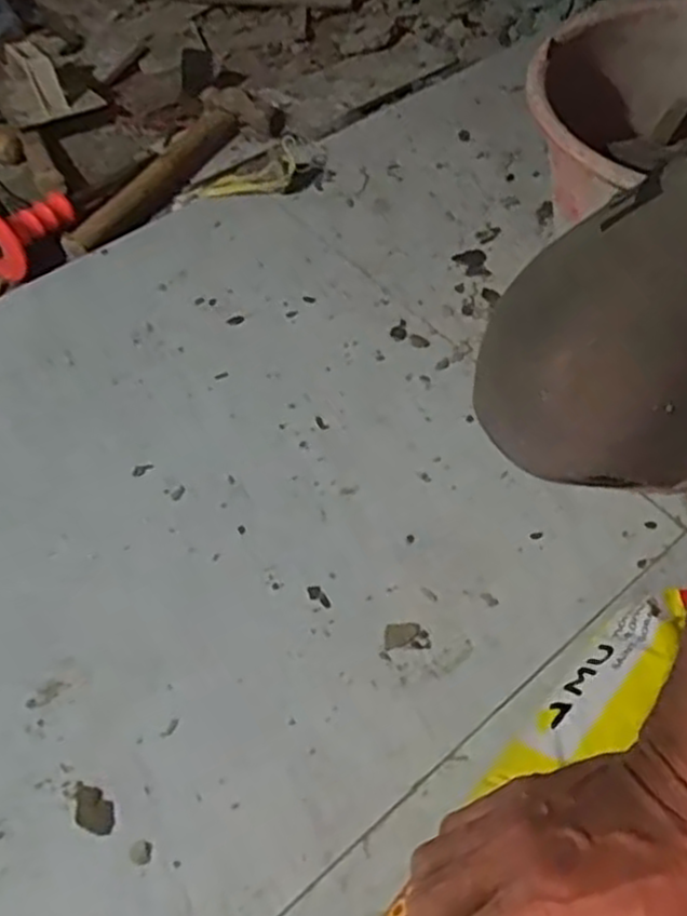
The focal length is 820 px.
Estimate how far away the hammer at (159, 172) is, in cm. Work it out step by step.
Edge pixels: (61, 239), (269, 101)
Actual size across the view ≈ 28.4 cm
Apparent size = √((269 − 61)² + (239 − 101)²) = 250 px
Depth = focal length × actual size / apparent size = 820 × 28.4 / 250 = 93.2 cm
